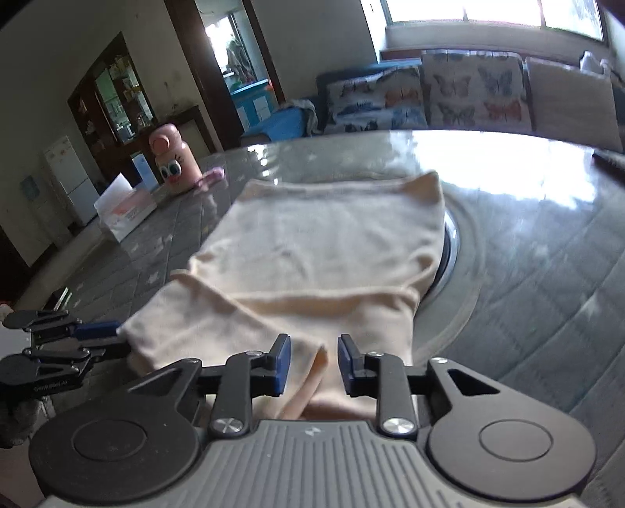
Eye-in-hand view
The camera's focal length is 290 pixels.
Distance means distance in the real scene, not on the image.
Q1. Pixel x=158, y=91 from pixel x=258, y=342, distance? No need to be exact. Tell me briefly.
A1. Going straight from pixel x=158, y=91 to pixel x=258, y=342 covers 336 centimeters.

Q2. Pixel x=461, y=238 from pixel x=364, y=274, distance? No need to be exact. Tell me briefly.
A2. Going straight from pixel x=461, y=238 to pixel x=364, y=274 covers 10 centimeters.

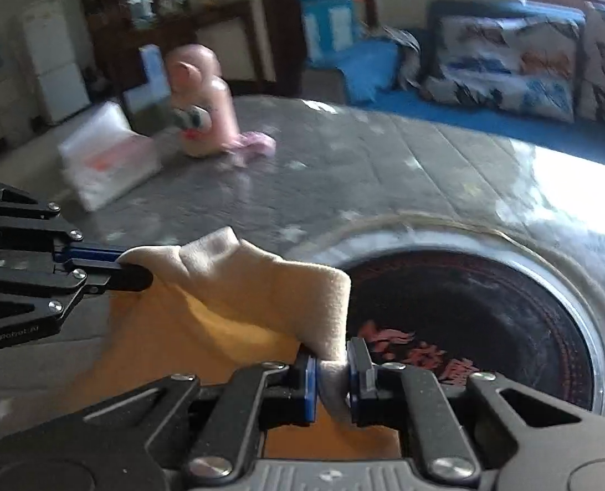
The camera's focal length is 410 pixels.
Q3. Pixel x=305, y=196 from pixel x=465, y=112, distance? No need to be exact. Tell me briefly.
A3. Going straight from pixel x=305, y=196 to pixel x=465, y=112 covers 117 centimeters.

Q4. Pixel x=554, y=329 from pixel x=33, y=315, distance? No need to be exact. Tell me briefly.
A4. Going straight from pixel x=554, y=329 to pixel x=33, y=315 covers 32 centimeters.

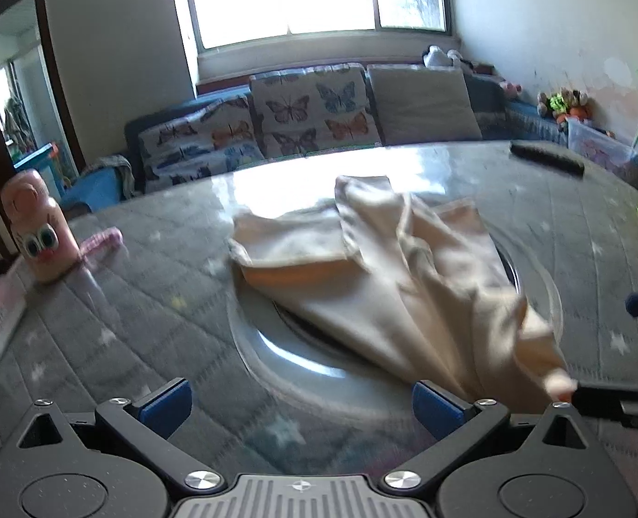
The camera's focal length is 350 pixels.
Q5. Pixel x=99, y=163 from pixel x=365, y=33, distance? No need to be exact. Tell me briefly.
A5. Going straight from pixel x=99, y=163 to pixel x=365, y=33 covers 207 centimeters.

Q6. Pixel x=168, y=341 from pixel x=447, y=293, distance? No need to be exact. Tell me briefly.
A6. Going straight from pixel x=168, y=341 to pixel x=447, y=293 covers 22 centimeters.

